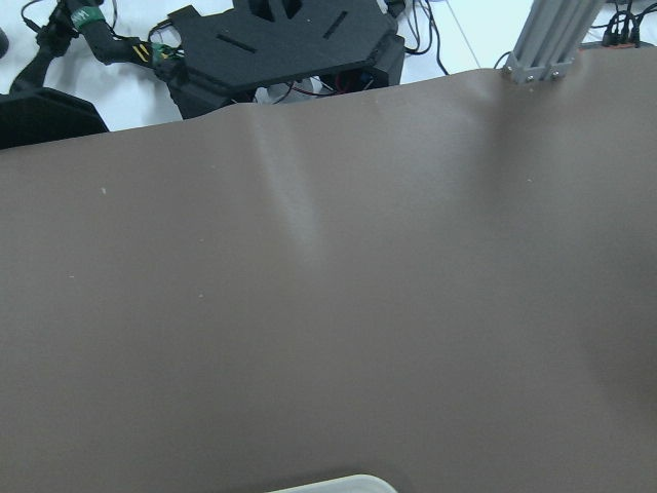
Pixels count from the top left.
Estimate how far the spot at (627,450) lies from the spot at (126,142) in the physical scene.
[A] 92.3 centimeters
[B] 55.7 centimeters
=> B
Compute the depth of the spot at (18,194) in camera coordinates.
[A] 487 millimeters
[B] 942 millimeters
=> A
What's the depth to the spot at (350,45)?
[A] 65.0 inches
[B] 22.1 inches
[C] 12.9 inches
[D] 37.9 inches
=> B
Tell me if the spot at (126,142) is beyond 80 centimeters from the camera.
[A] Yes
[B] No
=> B
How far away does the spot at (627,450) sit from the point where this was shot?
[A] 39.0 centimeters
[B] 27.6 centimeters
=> A
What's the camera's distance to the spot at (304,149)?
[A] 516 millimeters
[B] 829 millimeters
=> A
